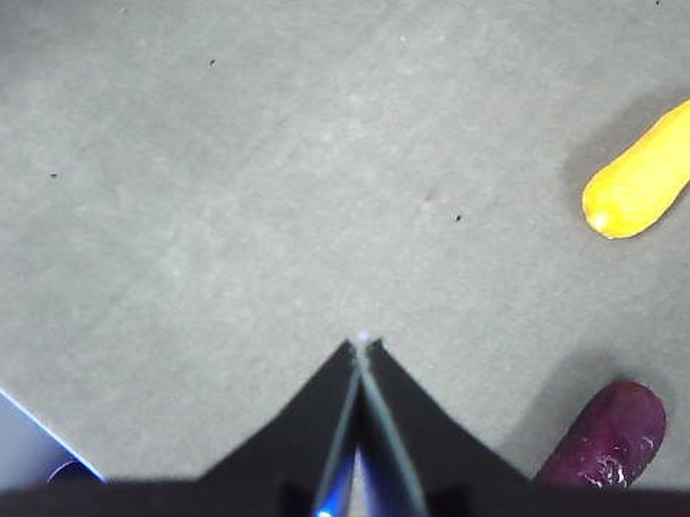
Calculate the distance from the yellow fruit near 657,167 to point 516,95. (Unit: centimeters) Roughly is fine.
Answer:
11 centimeters
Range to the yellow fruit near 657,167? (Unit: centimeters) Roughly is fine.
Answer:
39 centimeters
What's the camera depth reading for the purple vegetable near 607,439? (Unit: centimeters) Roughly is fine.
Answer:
34 centimeters
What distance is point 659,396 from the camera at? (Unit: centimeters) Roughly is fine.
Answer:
39 centimeters
